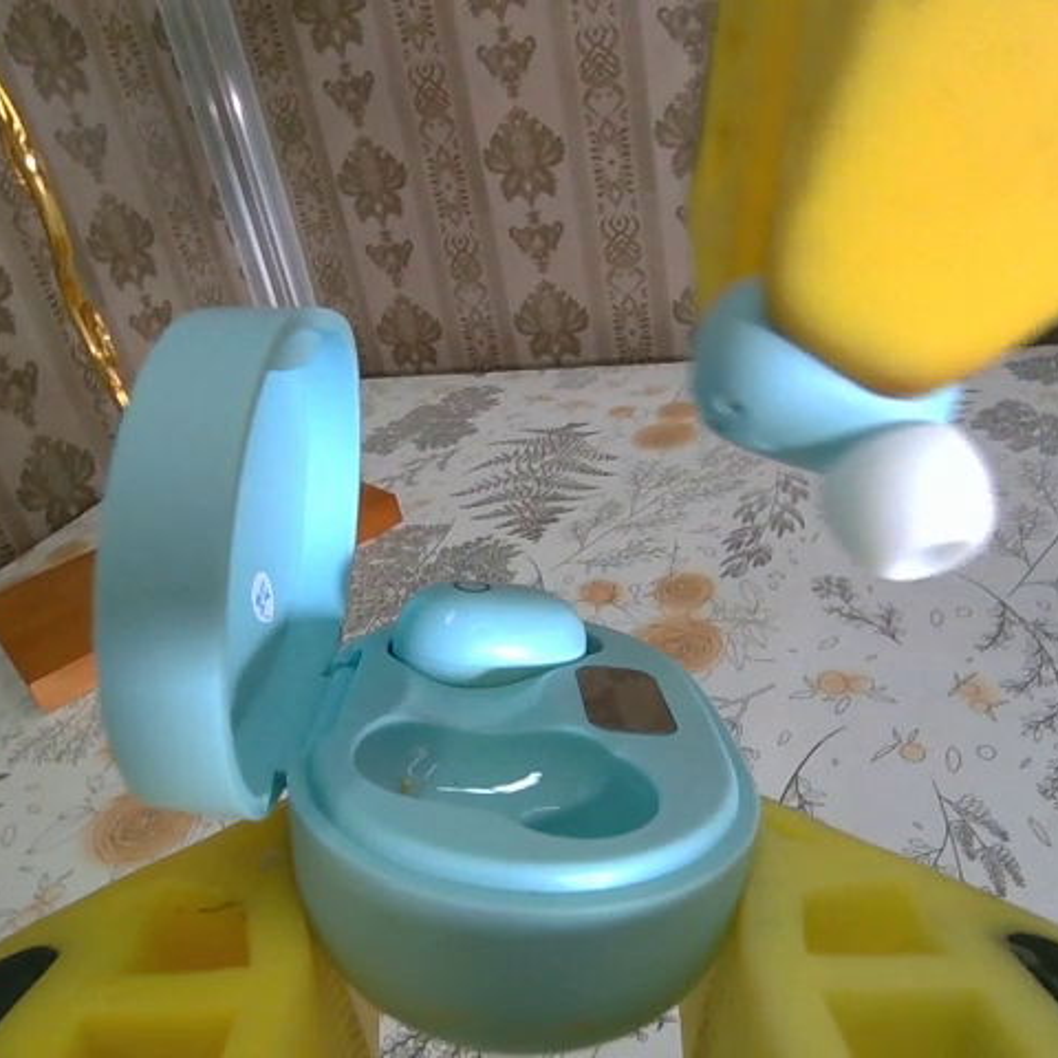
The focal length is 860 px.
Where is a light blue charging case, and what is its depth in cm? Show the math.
Pixel: (523, 849)
Opposite edges: (120, 434), (672, 1004)
Apparent size = √((672 − 120)² + (1004 − 434)²) = 793 px
Actual size ≈ 5.5 cm
Distance = focal length × actual size ÷ apparent size = 860 × 5.5 ÷ 793 = 6.0 cm
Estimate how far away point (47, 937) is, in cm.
6.2
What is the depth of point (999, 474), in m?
0.431
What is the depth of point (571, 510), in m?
0.482
